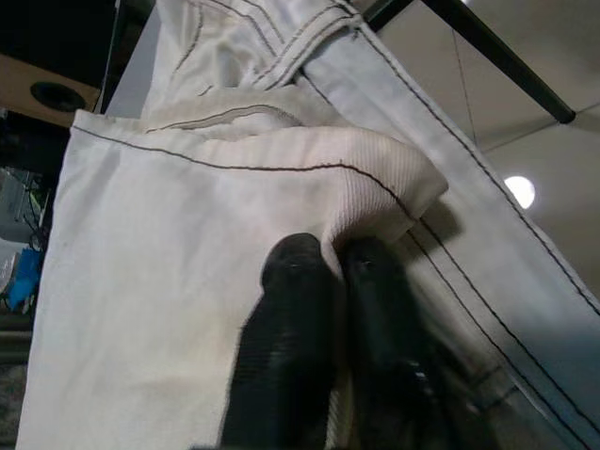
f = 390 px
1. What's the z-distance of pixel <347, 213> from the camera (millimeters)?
84 mm
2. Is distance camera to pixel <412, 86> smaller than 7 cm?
no
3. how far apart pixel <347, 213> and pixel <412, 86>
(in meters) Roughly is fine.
0.06 m
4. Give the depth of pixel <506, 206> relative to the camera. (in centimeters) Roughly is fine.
9 cm
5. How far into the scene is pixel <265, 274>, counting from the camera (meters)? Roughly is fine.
0.08 m
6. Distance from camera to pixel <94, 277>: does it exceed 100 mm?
yes
